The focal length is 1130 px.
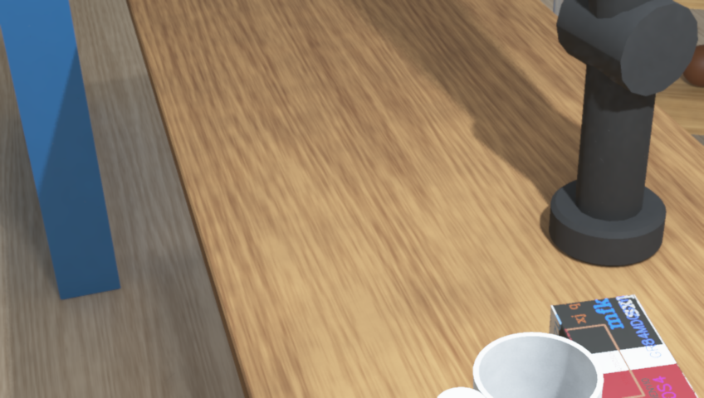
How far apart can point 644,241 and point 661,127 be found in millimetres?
247

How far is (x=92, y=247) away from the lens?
2.026 metres

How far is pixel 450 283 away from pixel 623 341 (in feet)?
0.697

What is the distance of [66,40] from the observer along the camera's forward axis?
181.5 centimetres

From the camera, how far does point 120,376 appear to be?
1.886 m

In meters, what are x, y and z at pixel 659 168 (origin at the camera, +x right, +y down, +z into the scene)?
(0.295, -0.029, 1.083)

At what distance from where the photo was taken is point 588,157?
0.930 m

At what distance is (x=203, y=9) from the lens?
145.4cm

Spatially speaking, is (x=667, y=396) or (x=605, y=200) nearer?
(x=667, y=396)

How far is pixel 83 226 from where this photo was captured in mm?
1999

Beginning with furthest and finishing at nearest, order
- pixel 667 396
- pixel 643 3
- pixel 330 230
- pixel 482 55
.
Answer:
pixel 482 55 → pixel 330 230 → pixel 643 3 → pixel 667 396

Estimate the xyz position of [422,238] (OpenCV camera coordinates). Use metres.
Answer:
(0.063, 0.035, 0.998)

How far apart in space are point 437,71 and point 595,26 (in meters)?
0.424

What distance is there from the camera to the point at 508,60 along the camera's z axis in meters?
1.294

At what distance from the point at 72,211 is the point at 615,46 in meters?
1.330

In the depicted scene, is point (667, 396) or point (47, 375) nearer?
point (667, 396)

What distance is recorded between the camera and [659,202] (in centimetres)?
96.9

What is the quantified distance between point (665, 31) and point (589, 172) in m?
0.141

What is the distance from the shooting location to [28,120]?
1868 mm

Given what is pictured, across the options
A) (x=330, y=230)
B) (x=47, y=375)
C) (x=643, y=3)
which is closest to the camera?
(x=643, y=3)

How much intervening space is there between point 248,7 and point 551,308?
2.577 feet

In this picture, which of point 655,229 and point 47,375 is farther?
point 47,375

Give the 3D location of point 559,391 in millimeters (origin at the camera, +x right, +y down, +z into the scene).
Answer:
(135, 126, 737)
